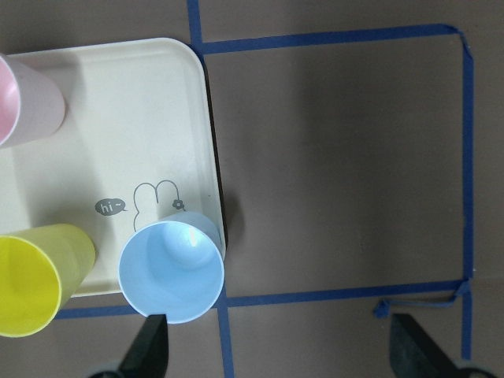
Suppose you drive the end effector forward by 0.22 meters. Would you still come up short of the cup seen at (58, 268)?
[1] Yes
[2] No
[2]

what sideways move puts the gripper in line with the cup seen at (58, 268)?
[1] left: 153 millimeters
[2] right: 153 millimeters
[1]

